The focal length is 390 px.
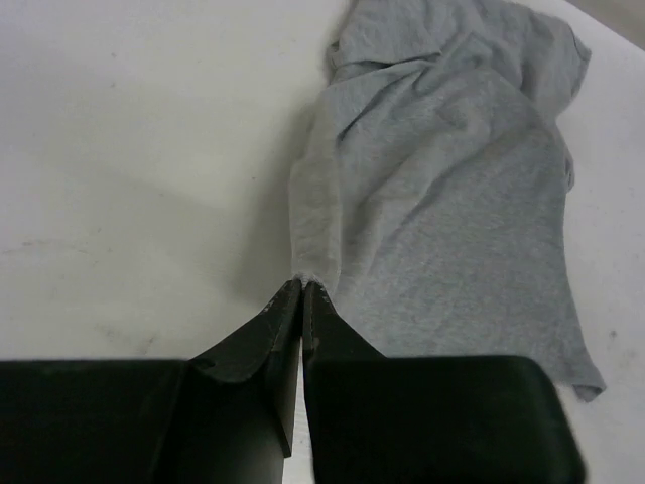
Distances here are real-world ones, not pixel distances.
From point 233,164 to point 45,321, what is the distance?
0.160 m

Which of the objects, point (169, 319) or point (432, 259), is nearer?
point (169, 319)

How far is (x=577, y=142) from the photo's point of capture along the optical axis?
0.462m

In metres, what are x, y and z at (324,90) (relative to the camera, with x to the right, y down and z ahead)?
(0.008, -0.133, 0.331)

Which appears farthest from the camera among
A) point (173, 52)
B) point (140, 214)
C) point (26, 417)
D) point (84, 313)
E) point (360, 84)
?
point (360, 84)

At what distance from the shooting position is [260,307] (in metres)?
0.282

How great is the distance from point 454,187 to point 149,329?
27.7 centimetres

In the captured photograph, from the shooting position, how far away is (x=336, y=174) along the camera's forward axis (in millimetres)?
289

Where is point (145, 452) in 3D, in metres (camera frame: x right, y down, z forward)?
(-0.013, 0.015, 0.029)

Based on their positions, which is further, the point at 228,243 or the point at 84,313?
the point at 228,243

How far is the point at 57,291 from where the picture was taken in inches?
9.43

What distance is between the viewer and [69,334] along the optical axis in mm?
237

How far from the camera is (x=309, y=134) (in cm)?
32.3

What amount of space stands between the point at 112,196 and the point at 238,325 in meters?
0.122

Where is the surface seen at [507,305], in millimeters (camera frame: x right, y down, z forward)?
(175, 52, 354)

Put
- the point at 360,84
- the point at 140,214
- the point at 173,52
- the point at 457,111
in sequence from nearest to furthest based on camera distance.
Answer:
the point at 140,214, the point at 173,52, the point at 360,84, the point at 457,111

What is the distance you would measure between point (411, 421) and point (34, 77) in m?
0.329

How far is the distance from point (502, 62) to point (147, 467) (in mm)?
505

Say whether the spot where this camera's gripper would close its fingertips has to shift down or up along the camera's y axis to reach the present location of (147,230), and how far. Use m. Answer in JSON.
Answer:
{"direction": "up", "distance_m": 0.028}

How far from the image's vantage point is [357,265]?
0.294 metres

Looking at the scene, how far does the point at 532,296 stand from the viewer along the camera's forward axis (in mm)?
367

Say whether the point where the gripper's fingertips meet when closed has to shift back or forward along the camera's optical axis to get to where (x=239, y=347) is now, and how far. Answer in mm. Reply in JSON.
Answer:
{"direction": "back", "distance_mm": 65}

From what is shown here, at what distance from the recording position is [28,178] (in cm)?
24.7

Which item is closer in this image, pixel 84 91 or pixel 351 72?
pixel 84 91

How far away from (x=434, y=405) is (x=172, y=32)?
1.148ft

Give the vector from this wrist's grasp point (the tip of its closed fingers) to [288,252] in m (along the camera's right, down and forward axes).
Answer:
(-0.015, -0.013, 0.149)

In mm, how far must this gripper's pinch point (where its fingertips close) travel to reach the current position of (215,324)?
139
